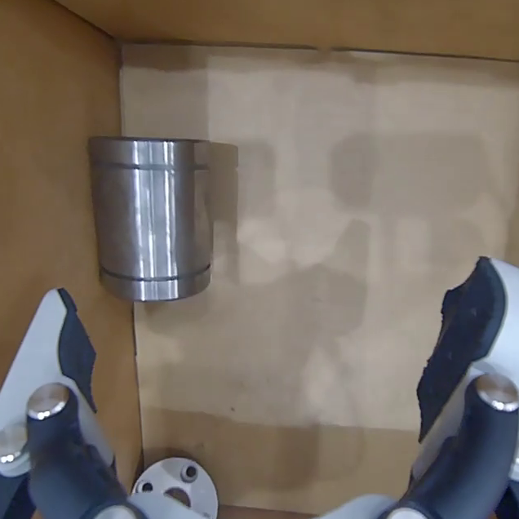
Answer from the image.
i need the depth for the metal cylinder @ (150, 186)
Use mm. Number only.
160
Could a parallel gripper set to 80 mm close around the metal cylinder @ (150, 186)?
yes
